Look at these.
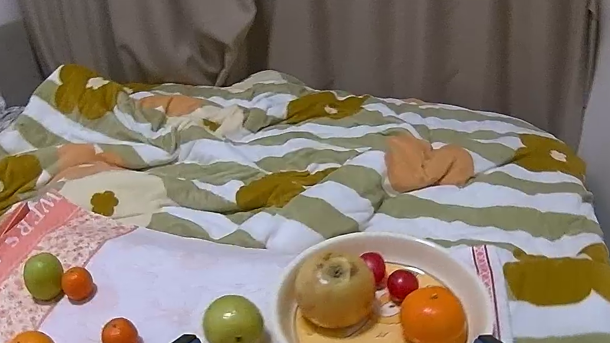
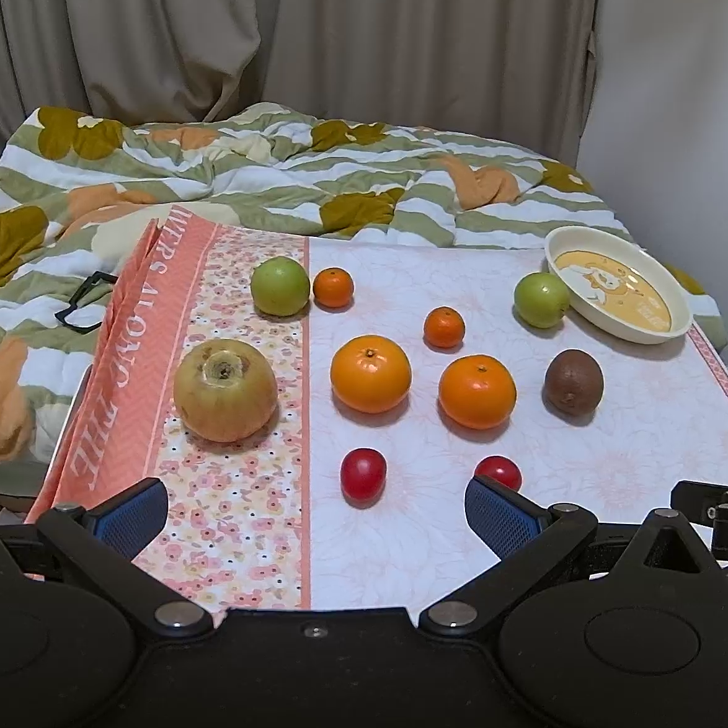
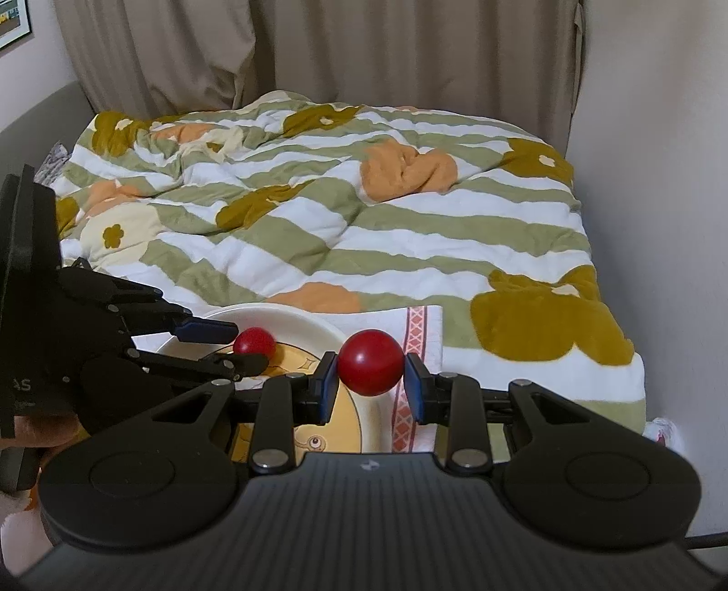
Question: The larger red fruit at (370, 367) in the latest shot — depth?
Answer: 13.2 centimetres

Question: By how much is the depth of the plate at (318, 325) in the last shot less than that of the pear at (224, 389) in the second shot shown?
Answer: 4.9 centimetres

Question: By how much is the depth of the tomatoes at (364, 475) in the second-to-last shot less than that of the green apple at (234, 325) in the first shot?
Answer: 7.0 centimetres

